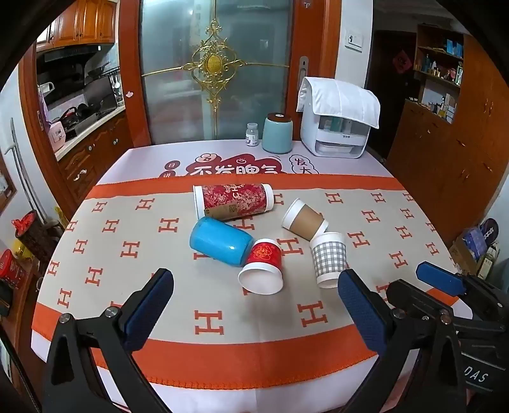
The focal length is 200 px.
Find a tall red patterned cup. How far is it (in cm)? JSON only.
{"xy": [234, 202], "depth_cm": 40.5}
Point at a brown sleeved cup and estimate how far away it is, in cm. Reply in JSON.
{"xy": [305, 220], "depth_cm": 38.3}
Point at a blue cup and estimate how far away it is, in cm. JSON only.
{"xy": [219, 241], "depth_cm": 33.9}
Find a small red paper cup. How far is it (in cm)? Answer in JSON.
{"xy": [262, 267], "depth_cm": 28.9}
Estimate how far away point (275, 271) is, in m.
0.29
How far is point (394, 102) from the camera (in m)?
1.86
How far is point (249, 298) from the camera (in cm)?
31.9
